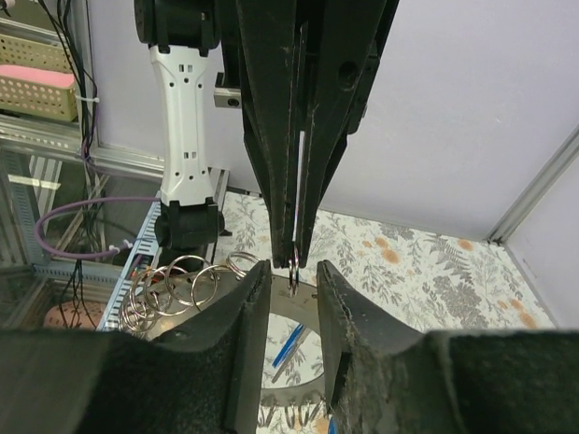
point x=465, y=215 depth value	37 in
sensor-to-point x=20, y=163 distance	30 in
measured depth of point x=477, y=58	27 in
less depth (point x=481, y=89 vs point x=158, y=44)	Point x=158, y=44
